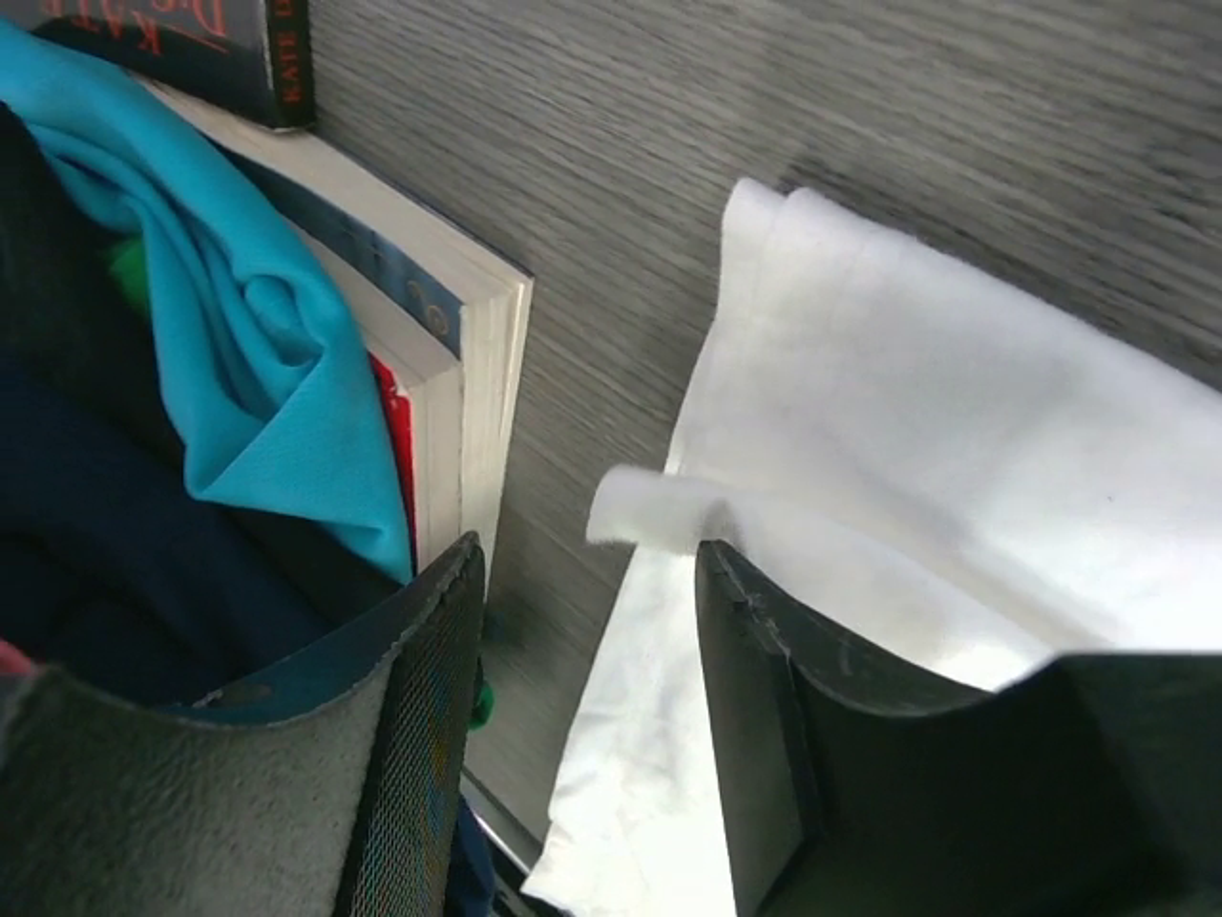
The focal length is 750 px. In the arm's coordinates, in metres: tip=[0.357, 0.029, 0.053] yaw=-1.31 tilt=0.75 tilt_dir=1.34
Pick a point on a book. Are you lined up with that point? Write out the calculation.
Book: at (231, 52)
Spot straight below the gripper: (685, 486)
Gap right in the picture ≈ -0.152 m
Gap up in the picture ≈ 0.083 m
Picture right, in the arm's axes = (cos(yaw), sin(yaw)) = (cos(-1.31), sin(-1.31)) = (0.258, -0.966)
Picture up, in the arm's axes = (-sin(yaw), cos(yaw)) = (0.966, 0.258)
Move = gap right × picture right + gap up × picture up = -0.152 × (0.258, -0.966) + 0.083 × (0.966, 0.258) = (0.041, 0.168) m
Goal = tip + move = (0.357, 0.029) + (0.041, 0.168) = (0.398, 0.197) m
Length of the move = √(0.041² + 0.168²) = 0.173 m
Lined up (within 0.02 m)? 0.173 ≥ 0.02, so no
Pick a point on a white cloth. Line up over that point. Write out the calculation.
White cloth: at (982, 482)
Spot straight below the gripper: (685, 486)
Gap right in the picture ≈ 0.058 m
Gap up in the picture ≈ 0.023 m
Picture right, in the arm's axes = (cos(yaw), sin(yaw)) = (cos(-1.31), sin(-1.31)) = (0.258, -0.966)
Picture up, in the arm's axes = (-sin(yaw), cos(yaw)) = (0.966, 0.258)
Move = gap right × picture right + gap up × picture up = 0.058 × (0.258, -0.966) + 0.023 × (0.966, 0.258) = (0.037, -0.050) m
Goal = tip + move = (0.357, 0.029) + (0.037, -0.050) = (0.394, -0.021) m
Length of the move = √(0.037² + (-0.050)²) = 0.062 m
Already lined up (within 0.02 m)? 0.062 ≥ 0.02, so no
